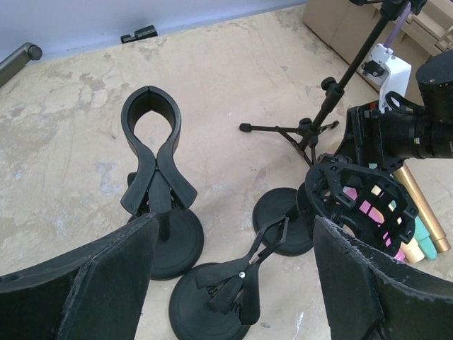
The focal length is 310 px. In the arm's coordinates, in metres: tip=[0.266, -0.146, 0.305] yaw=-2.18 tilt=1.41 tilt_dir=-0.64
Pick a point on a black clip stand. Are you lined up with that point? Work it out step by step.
Black clip stand: at (161, 194)
Going straight down, the gripper lands at: (220, 263)
Error right in the picture ≈ -0.047 m
Error up in the picture ≈ 0.044 m
Picture right, in the arm's axes = (cos(yaw), sin(yaw)) = (cos(-2.18), sin(-2.18)) = (-0.572, -0.820)
Picture up, in the arm's axes = (-sin(yaw), cos(yaw)) = (0.820, -0.572)
Move = error right × picture right + error up × picture up = -0.047 × (-0.572, -0.820) + 0.044 × (0.820, -0.572) = (0.063, 0.013) m
New position = tip + move = (0.266, -0.146) + (0.063, 0.013) = (0.329, -0.133) m
Distance to move = √(0.063² + 0.013²) = 0.064 m
Lined up (within 0.02 m)? 0.064 ≥ 0.02, so no
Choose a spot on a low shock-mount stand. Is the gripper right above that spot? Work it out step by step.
Low shock-mount stand: at (273, 207)
Going straight down, the gripper lands at: (220, 263)
Error right in the picture ≈ 0.094 m
Error up in the picture ≈ 0.148 m
Picture right, in the arm's axes = (cos(yaw), sin(yaw)) = (cos(-2.18), sin(-2.18)) = (-0.572, -0.820)
Picture up, in the arm's axes = (-sin(yaw), cos(yaw)) = (0.820, -0.572)
Move = error right × picture right + error up × picture up = 0.094 × (-0.572, -0.820) + 0.148 × (0.820, -0.572) = (0.068, -0.162) m
New position = tip + move = (0.266, -0.146) + (0.068, -0.162) = (0.334, -0.308) m
Distance to move = √(0.068² + (-0.162)²) = 0.176 m
Lined up (within 0.02 m)? 0.176 ≥ 0.02, so no
